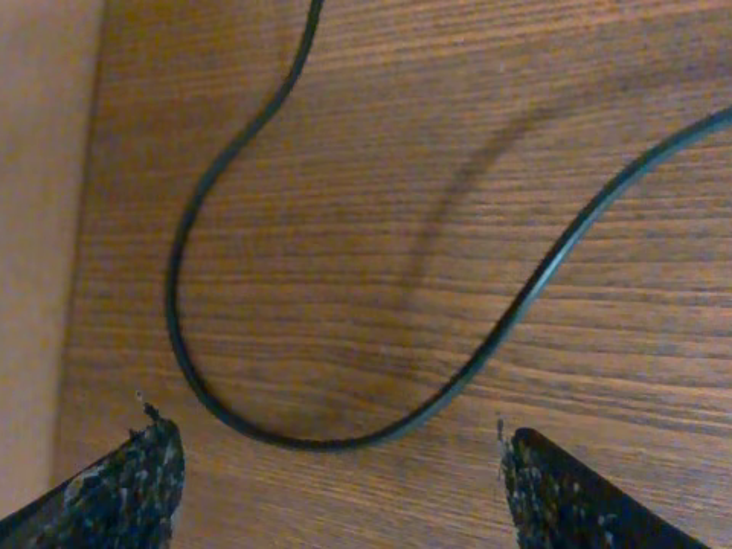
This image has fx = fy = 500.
The segment joining the surface at (81, 112) and the surface at (356, 67) has a length of 12.8 cm.
Ranking the surface at (598, 217) and the surface at (295, 168) by depth, the farther comes out as the surface at (295, 168).
The Euclidean distance from the surface at (295, 168) to the surface at (598, 217) measures 9.3 cm.
Comparing the surface at (458, 453) with the surface at (356, 67), the object at greater depth is the surface at (356, 67).
As far as I can tell, the surface at (327, 407) is 15.0 cm from the camera.
Looking through the camera, the surface at (401, 293) is about 14.4 cm away.
From where the picture was taken, the surface at (81, 112) is about 20.8 cm away.
A straight line from the surface at (327, 407) to the surface at (458, 453) would be 4.1 cm long.
